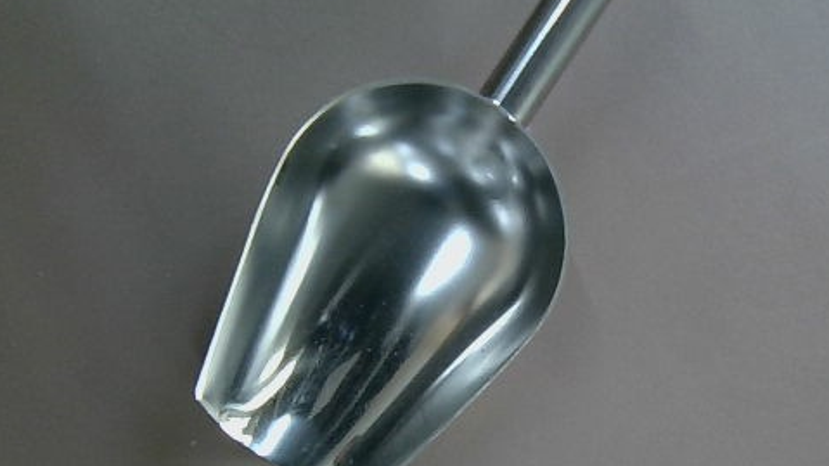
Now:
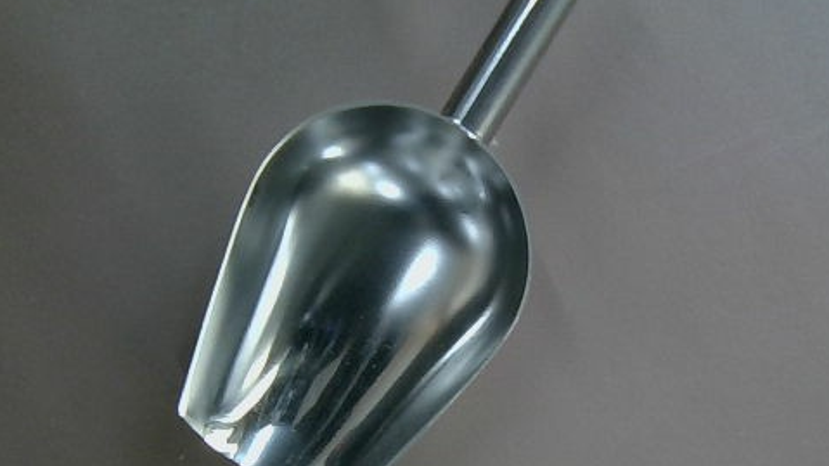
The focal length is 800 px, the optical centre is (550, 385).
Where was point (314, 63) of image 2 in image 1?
[341, 38]
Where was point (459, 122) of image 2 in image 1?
[498, 103]
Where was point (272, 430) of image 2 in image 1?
[289, 419]
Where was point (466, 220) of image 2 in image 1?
[497, 207]
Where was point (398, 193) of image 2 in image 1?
[429, 176]
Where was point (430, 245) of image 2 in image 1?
[459, 231]
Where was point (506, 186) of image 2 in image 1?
[543, 170]
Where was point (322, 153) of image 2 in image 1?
[354, 131]
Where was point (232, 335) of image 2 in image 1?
[253, 319]
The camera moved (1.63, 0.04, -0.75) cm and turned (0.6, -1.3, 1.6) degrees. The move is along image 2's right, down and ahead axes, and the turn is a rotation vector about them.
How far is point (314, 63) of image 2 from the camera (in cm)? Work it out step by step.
Same point in image 1: (341, 38)
Lens distortion: small
Without the rotation = (341, 38) rotated by (-0.6, 1.3, -1.6) degrees = (352, 56)
Shift in x = 352 - 314 = 38 px
Pixels from centre = 352 - 550 = -198 px
Depth = (focal length × move right - pixels from centre × move ahead) / shift = (800 × 1.63 - (-198) × (-0.75)) / 38 = (1304 - 148.5) / 38 = 1155.5 / 38 = 30.4 cm
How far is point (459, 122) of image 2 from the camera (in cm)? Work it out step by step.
Same point in image 1: (498, 103)
Lens distortion: small
Without the rotation = (498, 103) rotated by (-0.6, 1.3, -1.6) degrees = (509, 114)
Shift in x = 509 - 459 = 50 px
Pixels from centre = 509 - 550 = -41 px
Depth = (focal length × move right - pixels from centre × move ahead) / shift = (800 × 1.63 - (-41) × (-0.75)) / 50 = (1304 - 30.75) / 50 = 1273.25 / 50 = 25.5 cm
